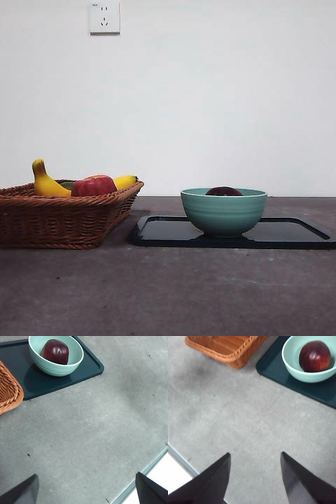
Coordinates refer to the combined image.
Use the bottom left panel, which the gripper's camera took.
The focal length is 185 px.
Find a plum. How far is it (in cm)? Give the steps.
Location: (56, 351)
Edges: (43, 348), (68, 354)
Apparent size = √((68 − 43)² + (354 − 348)²) = 26 px
Physical size ≈ 5.6 cm
Distance = focal length × physical size / apparent size = 185 × 5.6 / 26 = 39.8 cm
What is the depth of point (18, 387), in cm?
30.8
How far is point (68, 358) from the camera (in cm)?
42.1
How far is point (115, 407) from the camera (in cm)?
45.7
